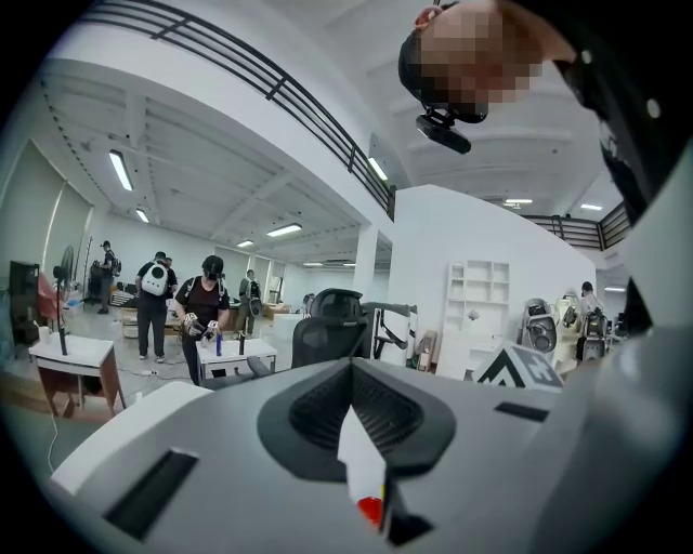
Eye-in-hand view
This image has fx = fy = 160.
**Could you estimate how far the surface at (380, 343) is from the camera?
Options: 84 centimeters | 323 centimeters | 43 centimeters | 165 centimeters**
165 centimeters

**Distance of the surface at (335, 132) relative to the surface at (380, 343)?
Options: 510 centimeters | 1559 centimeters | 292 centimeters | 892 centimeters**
292 centimeters

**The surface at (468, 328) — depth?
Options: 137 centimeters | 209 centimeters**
209 centimeters

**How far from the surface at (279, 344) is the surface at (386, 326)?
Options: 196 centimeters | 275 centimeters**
275 centimeters

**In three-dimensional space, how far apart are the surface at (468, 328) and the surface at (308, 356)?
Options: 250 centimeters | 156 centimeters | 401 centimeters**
250 centimeters

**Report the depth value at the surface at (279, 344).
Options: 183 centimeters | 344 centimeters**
344 centimeters

